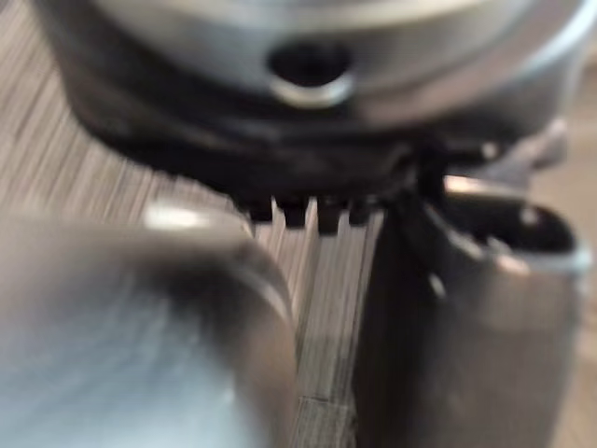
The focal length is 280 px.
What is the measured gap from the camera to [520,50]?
0.126 ft

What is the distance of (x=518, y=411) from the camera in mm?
43

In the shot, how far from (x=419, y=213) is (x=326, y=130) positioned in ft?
0.069

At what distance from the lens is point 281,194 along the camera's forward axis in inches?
2.52

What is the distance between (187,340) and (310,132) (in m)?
0.045

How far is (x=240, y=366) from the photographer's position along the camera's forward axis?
0.057 m

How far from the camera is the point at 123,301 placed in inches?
2.13

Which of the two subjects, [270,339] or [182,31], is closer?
[182,31]

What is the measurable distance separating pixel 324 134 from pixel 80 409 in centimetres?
5.4

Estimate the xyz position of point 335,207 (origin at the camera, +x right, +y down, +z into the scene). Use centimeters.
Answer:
(0.9, -1.1, 9.8)

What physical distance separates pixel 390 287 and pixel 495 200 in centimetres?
2.3

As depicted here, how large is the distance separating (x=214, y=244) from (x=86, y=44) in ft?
0.161

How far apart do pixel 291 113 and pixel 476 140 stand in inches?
1.19

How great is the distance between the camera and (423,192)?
49 millimetres

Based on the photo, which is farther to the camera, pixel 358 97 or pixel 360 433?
pixel 360 433

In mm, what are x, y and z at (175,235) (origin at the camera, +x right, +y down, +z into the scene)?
(-39, -1, 81)

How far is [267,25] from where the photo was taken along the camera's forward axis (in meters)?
0.036

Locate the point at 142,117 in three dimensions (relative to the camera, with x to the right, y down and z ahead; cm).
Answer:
(-2.7, -2.0, 4.5)

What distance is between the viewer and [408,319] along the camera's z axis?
0.155 ft

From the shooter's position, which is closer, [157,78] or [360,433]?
[157,78]

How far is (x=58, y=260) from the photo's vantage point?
0.055 meters
